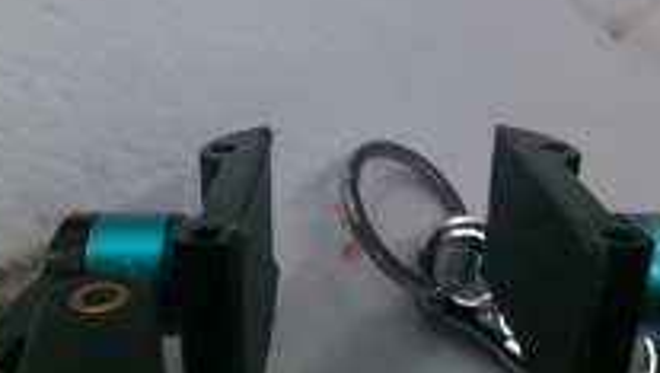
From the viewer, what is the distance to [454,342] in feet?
0.402

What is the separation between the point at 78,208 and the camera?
0.112m

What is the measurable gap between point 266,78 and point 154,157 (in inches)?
1.10

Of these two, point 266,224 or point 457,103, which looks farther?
point 457,103

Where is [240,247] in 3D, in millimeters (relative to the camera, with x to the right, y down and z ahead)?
(-10, 6, 74)

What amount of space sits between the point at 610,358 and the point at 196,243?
0.156 feet

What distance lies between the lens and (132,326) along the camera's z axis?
0.213 ft

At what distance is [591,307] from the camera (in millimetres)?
76

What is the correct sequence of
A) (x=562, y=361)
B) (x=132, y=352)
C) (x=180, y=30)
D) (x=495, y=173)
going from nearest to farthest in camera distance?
(x=132, y=352) < (x=562, y=361) < (x=495, y=173) < (x=180, y=30)

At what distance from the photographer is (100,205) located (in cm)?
11.3

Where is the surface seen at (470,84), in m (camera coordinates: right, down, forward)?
(0.030, -0.022, 0.149)

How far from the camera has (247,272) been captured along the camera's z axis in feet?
0.251

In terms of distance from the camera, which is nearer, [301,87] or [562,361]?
[562,361]

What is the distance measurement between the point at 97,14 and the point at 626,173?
11.5cm

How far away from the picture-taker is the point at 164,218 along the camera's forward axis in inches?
3.25

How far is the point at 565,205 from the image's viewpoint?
0.271 feet

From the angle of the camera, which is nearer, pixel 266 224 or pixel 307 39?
pixel 266 224

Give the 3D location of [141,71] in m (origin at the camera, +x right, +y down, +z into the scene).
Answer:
(-0.035, -0.021, 0.126)

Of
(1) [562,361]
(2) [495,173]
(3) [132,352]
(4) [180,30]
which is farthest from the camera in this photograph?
(4) [180,30]

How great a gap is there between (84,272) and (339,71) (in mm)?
76

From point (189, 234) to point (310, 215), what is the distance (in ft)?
0.169

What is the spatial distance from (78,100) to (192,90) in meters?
0.020

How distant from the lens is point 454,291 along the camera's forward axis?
0.405ft
